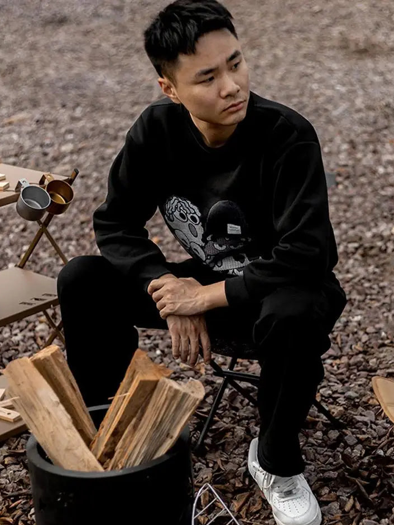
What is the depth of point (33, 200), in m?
2.844
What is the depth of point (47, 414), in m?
2.088
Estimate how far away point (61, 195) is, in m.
2.992
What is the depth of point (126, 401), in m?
2.135
